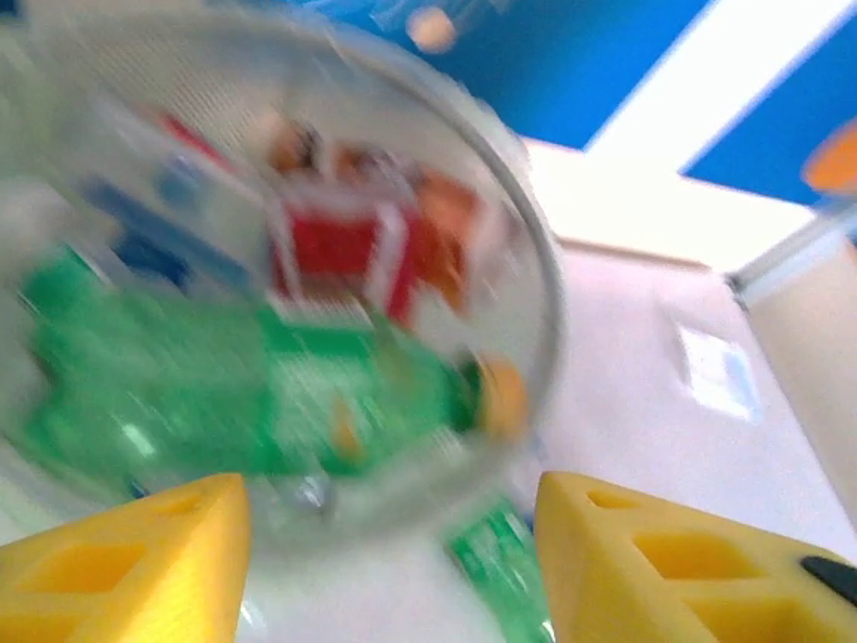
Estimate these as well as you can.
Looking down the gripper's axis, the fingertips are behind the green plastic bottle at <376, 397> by 90 millimeters.
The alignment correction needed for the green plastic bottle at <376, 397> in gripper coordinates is 4 millimeters to the left and 45 millimeters down.
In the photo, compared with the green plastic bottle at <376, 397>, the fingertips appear lower.
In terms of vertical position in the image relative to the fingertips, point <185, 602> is further down.
